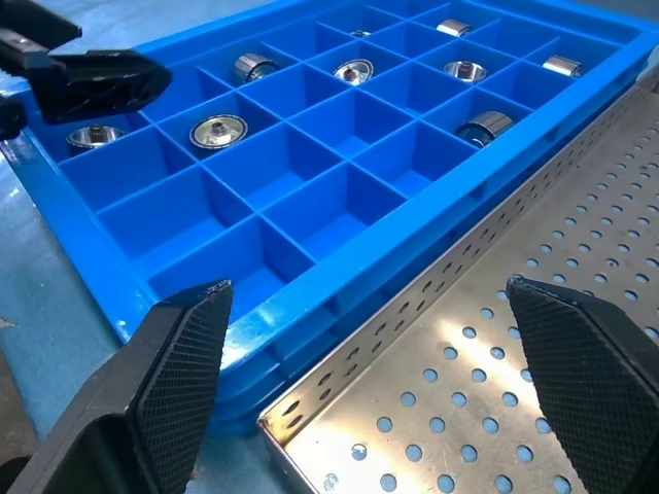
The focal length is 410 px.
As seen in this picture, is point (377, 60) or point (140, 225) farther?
point (377, 60)

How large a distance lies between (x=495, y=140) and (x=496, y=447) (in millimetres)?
142

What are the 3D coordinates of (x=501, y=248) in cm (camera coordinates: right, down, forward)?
(10.2, 0.2, 23.2)

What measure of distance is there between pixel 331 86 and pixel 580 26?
197mm

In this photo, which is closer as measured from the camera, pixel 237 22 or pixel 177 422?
pixel 177 422

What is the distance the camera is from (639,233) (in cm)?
23.9

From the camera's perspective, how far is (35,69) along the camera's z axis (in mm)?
173

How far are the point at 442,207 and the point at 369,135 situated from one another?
0.122 metres

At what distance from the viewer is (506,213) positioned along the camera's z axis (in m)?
0.211

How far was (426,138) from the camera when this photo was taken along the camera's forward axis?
246 millimetres

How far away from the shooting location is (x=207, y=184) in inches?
8.55

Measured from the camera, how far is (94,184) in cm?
23.0

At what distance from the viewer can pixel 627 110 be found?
0.992ft

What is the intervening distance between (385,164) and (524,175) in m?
0.077

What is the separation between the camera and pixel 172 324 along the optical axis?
72 mm

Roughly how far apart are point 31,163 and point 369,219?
16.9 cm

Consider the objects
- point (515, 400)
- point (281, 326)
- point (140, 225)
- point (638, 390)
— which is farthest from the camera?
point (140, 225)

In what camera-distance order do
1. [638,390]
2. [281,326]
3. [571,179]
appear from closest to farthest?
[638,390]
[281,326]
[571,179]

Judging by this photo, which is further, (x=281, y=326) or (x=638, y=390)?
(x=281, y=326)

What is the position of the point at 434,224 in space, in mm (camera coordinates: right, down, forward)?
(48, -9, 175)

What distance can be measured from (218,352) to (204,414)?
14 mm

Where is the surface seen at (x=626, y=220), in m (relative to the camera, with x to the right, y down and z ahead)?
(0.186, -0.015, 0.246)

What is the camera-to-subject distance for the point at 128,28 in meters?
0.440
